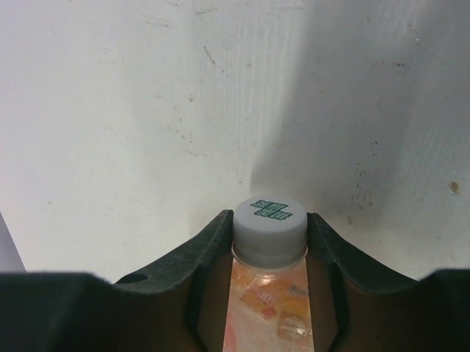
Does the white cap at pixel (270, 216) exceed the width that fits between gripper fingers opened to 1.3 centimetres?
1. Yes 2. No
1
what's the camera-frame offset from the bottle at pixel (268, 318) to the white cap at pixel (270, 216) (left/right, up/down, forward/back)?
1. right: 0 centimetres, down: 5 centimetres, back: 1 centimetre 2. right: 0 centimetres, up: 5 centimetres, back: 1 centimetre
2
